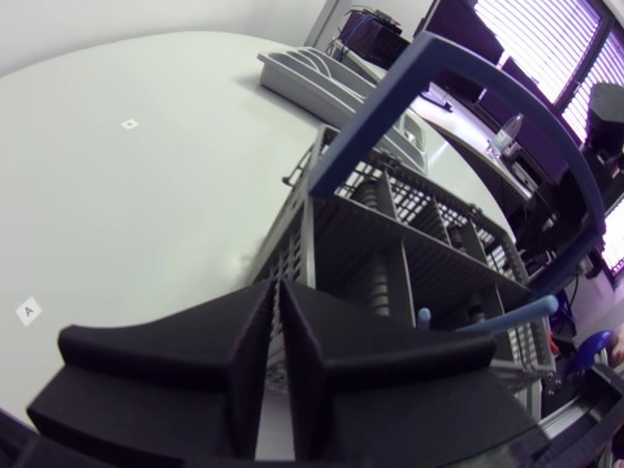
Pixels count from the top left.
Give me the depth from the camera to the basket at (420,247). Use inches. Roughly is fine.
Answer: Approximately 8 in
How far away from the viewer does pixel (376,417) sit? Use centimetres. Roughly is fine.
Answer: Approximately 4 cm
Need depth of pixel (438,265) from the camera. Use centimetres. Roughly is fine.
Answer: Approximately 21 cm
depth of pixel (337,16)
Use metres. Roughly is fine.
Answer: Approximately 0.75 m
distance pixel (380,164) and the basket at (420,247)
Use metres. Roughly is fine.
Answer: Approximately 0.07 m
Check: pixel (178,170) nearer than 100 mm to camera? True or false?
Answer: False
